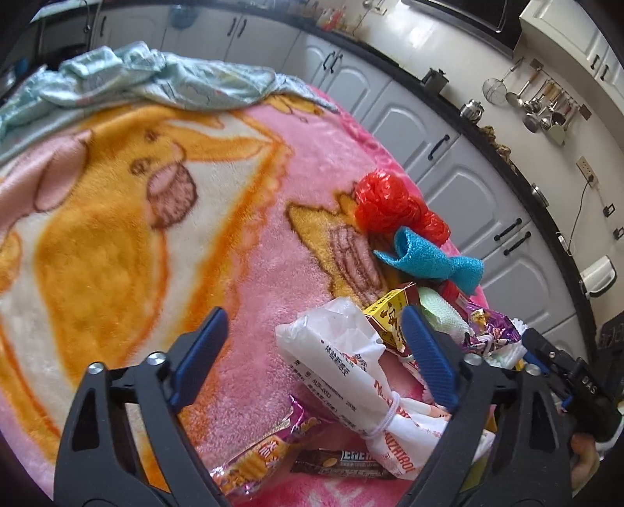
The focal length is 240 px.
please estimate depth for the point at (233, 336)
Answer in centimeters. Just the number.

14.3

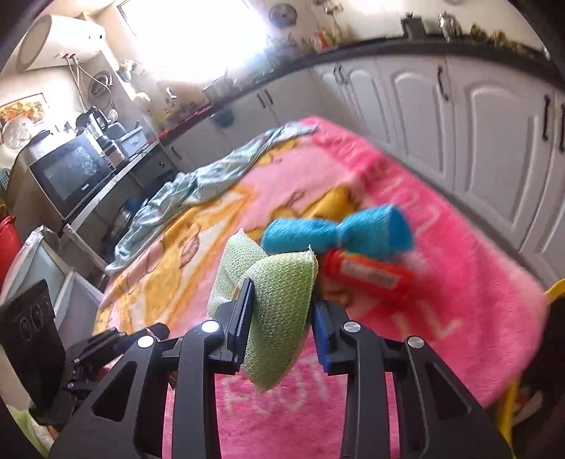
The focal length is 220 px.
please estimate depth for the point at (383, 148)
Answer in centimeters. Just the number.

114.0

